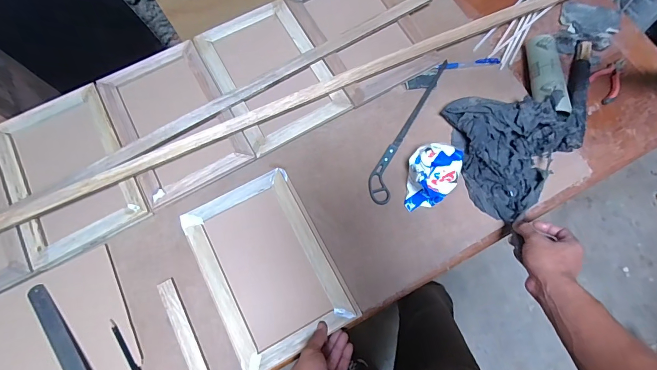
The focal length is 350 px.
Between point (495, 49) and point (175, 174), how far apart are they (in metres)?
0.690

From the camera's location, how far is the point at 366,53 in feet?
2.323

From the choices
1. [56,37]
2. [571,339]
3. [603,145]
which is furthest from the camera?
[56,37]

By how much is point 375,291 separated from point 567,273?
287mm

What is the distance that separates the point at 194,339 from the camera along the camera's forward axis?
57.8cm

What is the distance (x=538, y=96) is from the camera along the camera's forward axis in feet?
2.120

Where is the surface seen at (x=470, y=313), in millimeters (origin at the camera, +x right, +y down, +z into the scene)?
(534, 482, 1286)

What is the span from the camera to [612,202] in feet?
4.507

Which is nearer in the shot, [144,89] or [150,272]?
[150,272]

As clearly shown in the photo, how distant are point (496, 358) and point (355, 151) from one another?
1.057m

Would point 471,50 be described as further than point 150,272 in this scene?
Yes

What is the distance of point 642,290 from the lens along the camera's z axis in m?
1.287

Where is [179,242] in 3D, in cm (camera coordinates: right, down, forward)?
(-26.4, 10.1, 62.6)

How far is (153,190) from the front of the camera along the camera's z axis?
2.107ft

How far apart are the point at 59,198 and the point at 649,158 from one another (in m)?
1.982

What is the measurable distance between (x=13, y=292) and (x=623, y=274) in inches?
71.58

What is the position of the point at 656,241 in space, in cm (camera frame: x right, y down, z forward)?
(127.2, 22.0, 131.0)

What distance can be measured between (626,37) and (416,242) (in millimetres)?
644

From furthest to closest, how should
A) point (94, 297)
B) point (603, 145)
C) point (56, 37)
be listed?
point (56, 37)
point (603, 145)
point (94, 297)

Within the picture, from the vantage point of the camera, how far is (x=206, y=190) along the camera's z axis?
0.640 metres

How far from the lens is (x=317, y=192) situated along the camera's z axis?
64.6 cm

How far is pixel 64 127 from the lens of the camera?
2.257 ft

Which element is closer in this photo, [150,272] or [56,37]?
[150,272]
